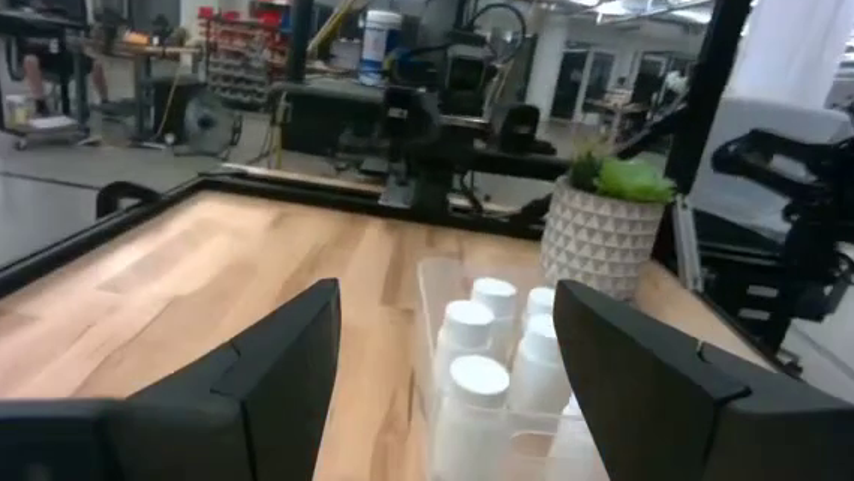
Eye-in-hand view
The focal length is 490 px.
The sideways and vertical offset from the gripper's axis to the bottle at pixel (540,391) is 3in to the right and 7in down.
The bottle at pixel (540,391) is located 11in from the end effector's fingertips.
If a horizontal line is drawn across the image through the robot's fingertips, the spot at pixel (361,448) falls below it.
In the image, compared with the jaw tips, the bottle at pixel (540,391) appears lower.
